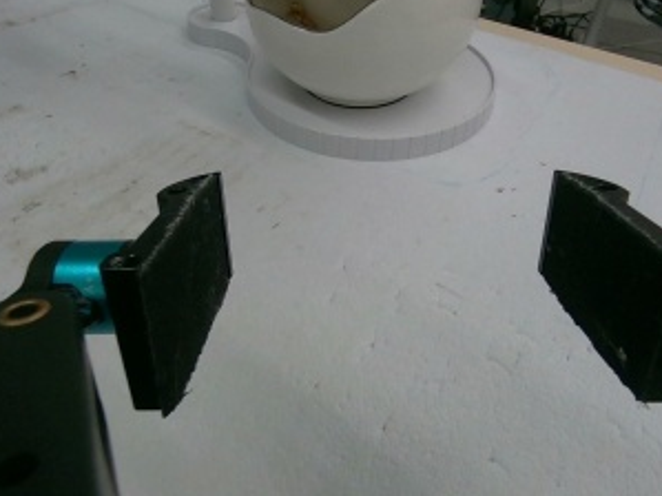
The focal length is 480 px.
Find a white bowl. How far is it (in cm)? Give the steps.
Pixel: (366, 63)
Edge pixels: (270, 62), (475, 25)
Size in the image = √((475 - 270)² + (62 - 25)²) = 208 px
Real size ≈ 11.4 cm
Depth = focal length × real size / size in the image = 480 × 11.4 / 208 = 26.3 cm
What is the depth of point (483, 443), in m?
0.166
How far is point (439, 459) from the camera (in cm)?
16.2
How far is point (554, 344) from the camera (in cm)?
19.4
